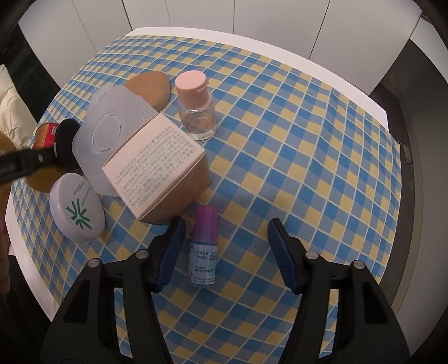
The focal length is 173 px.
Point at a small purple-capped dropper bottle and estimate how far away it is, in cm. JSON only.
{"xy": [203, 249], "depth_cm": 10.2}
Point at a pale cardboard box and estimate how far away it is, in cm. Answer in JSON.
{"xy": [157, 165], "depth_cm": 8.4}
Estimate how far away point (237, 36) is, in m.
0.209
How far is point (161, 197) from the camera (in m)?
0.081
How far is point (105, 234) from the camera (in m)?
0.119
